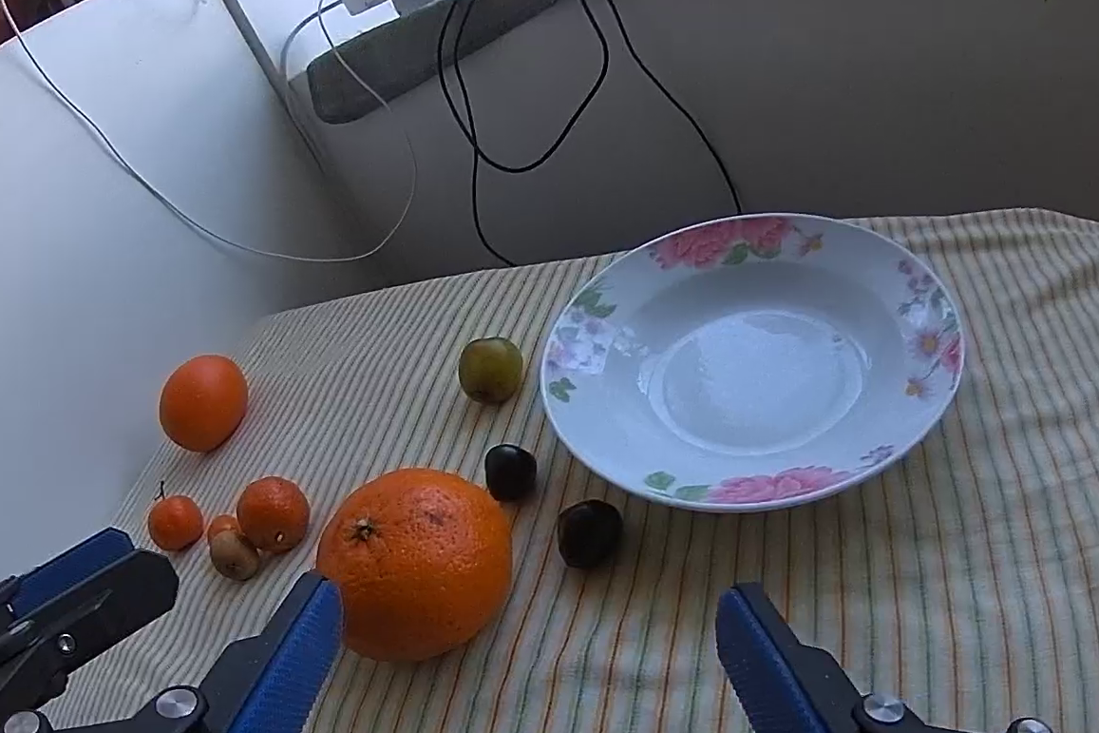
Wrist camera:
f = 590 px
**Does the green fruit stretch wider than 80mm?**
no

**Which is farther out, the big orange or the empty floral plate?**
the empty floral plate

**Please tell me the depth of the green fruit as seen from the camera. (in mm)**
~286mm

